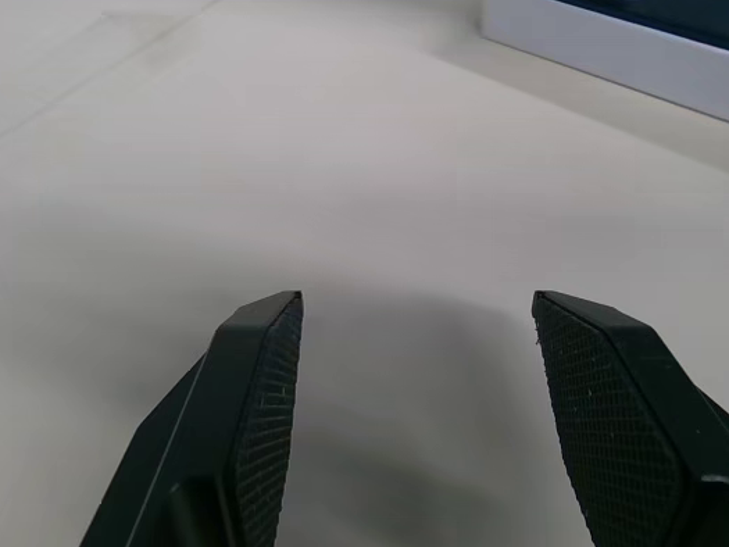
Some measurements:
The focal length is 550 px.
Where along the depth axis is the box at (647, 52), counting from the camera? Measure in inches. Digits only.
6.2

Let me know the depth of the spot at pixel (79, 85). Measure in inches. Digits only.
7.3

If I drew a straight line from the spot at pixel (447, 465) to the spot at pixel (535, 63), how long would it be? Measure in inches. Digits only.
5.4

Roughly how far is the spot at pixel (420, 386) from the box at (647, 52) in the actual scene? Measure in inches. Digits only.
4.9

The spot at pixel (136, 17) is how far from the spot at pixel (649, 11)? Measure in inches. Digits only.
7.1

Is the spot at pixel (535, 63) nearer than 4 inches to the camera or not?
No

